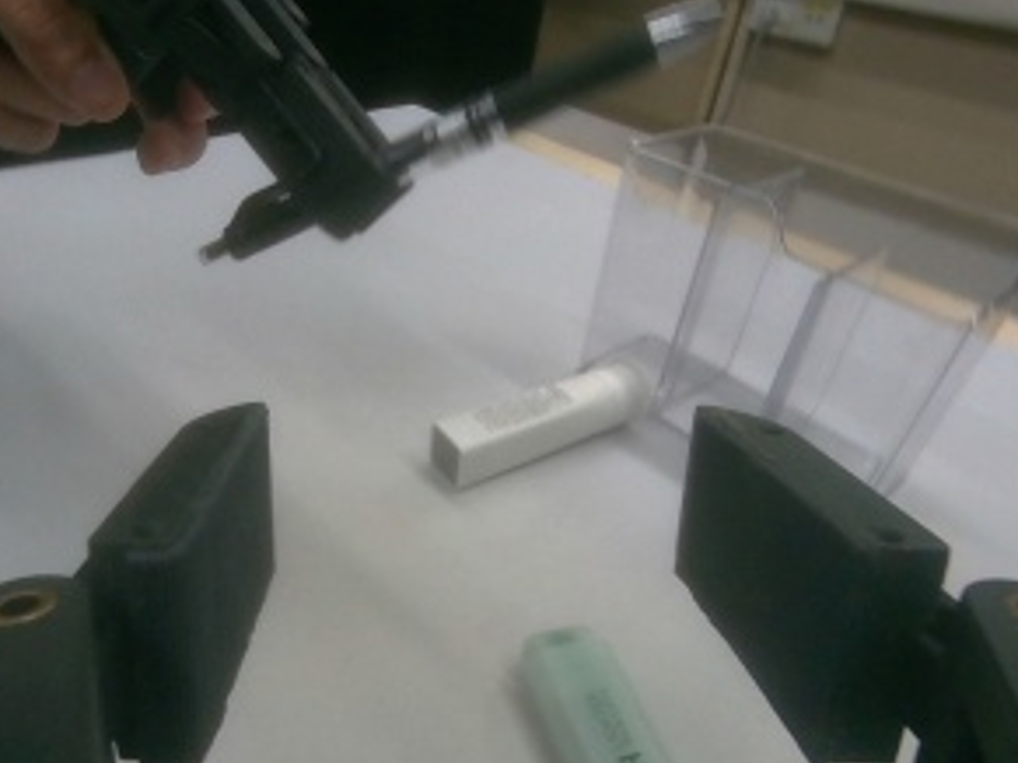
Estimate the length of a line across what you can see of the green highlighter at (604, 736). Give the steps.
True size ≈ 2.4 cm
Opposite edges: (557, 761), (644, 717)
Size in the image = sqrt((644 - 557)^2 + (761 - 717)^2) = 97 px
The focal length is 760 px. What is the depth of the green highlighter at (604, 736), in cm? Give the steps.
Distance = focal length * true size / size in the image = 760 * 2.4 / 97 = 18.8 cm
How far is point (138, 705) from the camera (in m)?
0.07
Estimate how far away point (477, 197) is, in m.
0.50
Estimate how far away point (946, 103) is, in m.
1.27
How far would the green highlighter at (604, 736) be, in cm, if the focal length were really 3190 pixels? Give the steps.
Distance = focal length * true size / size in the image = 3190 * 2.4 / 97 = 78.9 cm
